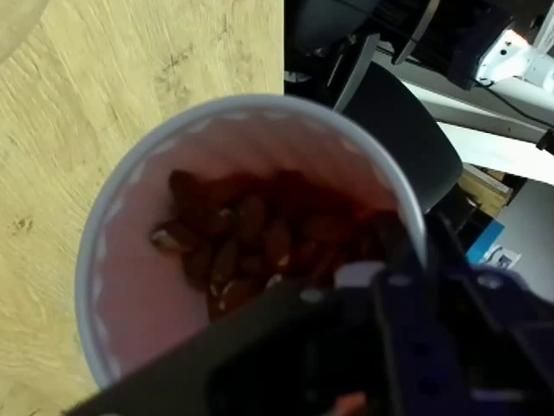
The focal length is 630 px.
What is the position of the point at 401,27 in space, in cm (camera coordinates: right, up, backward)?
(37.1, 53.9, -186.5)

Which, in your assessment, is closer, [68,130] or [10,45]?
[10,45]

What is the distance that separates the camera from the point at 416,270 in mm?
136

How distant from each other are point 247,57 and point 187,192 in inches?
16.04

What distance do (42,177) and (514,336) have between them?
39.8 cm

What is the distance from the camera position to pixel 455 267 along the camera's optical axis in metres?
0.137

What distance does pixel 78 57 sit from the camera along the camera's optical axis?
400mm

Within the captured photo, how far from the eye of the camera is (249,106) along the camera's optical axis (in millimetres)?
157

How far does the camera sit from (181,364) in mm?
100

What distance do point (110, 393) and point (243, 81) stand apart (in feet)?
1.696

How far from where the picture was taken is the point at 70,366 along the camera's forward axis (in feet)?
2.167

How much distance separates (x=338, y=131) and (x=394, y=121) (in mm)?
1502

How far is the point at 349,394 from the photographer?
0.128m

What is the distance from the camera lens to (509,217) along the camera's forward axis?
4154mm

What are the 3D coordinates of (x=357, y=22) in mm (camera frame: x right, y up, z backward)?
(229, 527, -1775)

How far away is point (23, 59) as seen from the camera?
367 mm

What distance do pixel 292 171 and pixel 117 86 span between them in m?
0.301

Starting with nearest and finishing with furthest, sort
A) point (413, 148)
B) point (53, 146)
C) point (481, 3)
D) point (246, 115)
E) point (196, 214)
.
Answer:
point (246, 115) → point (196, 214) → point (53, 146) → point (413, 148) → point (481, 3)

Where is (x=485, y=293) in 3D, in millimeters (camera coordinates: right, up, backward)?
(41, -17, -124)

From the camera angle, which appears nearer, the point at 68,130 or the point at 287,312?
the point at 287,312

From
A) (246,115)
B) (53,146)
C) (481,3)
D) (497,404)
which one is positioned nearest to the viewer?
(497,404)

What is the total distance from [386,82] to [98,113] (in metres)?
1.251

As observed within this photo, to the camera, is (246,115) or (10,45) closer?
(246,115)
